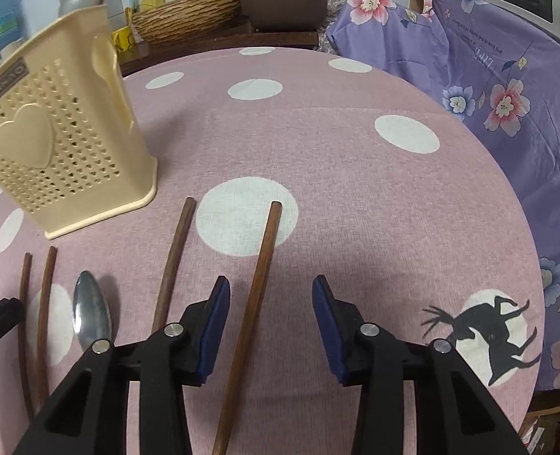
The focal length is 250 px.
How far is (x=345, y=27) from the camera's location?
1.584 feet

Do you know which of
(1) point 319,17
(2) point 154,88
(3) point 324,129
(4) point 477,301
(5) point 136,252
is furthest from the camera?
(1) point 319,17

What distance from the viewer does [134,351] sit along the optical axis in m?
0.07

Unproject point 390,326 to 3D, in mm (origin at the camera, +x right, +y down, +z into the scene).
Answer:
(61, 55, 122)

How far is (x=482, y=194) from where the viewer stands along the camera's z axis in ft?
0.56

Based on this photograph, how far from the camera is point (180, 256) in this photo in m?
0.15

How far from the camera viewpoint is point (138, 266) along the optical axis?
0.494 feet

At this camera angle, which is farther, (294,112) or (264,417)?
(294,112)

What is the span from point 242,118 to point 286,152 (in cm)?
7.6

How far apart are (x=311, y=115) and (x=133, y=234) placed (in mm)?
201

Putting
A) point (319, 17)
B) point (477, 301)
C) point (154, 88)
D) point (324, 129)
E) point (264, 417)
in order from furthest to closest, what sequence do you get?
point (319, 17)
point (154, 88)
point (324, 129)
point (477, 301)
point (264, 417)

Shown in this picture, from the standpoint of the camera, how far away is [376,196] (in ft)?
0.57

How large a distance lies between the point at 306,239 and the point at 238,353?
80mm

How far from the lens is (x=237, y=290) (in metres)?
0.14

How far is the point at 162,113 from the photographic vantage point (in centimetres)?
27.1

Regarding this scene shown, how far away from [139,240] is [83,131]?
88mm

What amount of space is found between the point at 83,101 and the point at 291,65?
323 millimetres

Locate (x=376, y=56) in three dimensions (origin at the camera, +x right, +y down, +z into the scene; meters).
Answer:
(0.249, -0.427, 0.494)

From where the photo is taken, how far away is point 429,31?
0.46m

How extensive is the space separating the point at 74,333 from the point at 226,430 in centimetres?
12.1

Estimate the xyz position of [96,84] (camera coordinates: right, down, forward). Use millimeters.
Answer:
(-106, -82, 98)

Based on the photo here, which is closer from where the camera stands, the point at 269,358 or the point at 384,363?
the point at 384,363

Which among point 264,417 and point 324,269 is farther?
point 324,269
